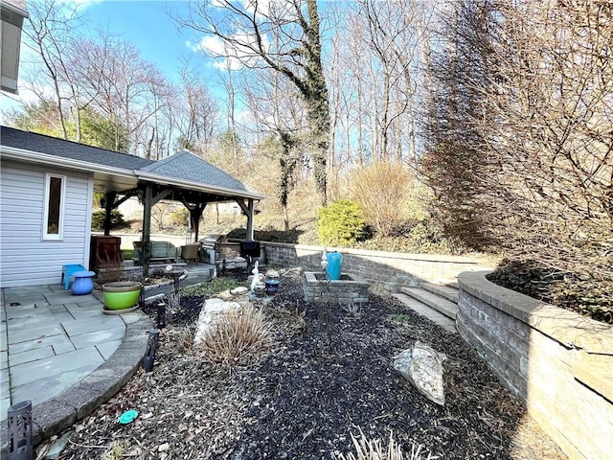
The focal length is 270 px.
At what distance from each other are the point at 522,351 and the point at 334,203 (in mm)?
6079

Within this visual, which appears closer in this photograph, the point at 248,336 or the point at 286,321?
the point at 248,336

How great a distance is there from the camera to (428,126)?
5.00 meters

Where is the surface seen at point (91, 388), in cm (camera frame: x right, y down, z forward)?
(-167, 123, 210)

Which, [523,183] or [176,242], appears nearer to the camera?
[523,183]

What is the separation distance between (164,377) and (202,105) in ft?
67.9

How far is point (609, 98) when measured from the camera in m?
1.93

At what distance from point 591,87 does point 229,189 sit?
7794 mm

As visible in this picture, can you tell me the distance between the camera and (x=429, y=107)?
487 centimetres

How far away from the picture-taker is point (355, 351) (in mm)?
2857

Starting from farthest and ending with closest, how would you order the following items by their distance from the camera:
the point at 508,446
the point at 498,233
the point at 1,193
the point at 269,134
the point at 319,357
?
the point at 269,134 > the point at 1,193 > the point at 498,233 > the point at 319,357 > the point at 508,446

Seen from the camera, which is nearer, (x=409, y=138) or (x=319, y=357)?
(x=319, y=357)

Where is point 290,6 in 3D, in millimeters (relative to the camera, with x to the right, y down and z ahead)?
(-560, -7926, 9547)

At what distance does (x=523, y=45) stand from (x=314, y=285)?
391cm

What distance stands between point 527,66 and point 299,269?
616 cm

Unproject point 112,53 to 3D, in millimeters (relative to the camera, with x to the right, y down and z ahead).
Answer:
(-11166, -10174, 15508)

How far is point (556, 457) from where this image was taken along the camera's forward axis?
1744 mm

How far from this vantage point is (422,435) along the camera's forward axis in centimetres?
180

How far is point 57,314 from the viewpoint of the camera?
378 cm

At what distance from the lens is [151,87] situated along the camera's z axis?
57.4 ft

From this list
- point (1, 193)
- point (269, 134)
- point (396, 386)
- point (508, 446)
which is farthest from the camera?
point (269, 134)

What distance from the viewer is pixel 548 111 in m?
2.18

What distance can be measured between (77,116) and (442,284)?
64.7 feet
